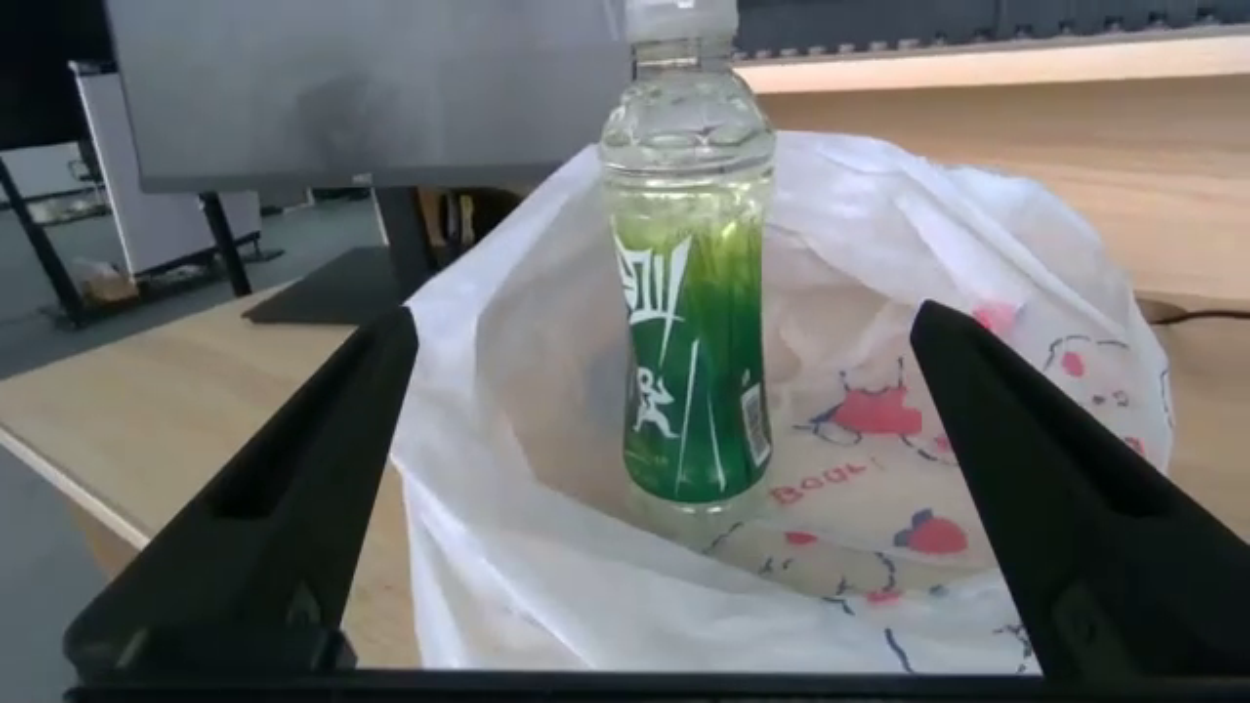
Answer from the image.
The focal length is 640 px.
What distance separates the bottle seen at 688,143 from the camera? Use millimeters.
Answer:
222 millimeters.
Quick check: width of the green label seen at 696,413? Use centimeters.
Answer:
5.5 centimeters.
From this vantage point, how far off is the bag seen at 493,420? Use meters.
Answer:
0.257 meters.
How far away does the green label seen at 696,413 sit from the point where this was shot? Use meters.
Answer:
0.272 meters.
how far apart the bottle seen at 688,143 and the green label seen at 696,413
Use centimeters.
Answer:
11.0 centimeters.
